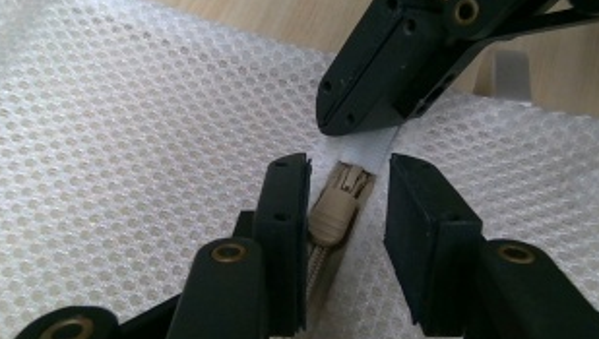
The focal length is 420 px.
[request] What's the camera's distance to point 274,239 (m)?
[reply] 0.072m
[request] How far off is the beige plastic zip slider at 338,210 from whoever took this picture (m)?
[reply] 0.109m
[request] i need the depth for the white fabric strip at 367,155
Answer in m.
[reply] 0.114m
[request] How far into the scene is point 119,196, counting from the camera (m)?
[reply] 0.117m
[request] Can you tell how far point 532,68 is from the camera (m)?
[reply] 0.137m
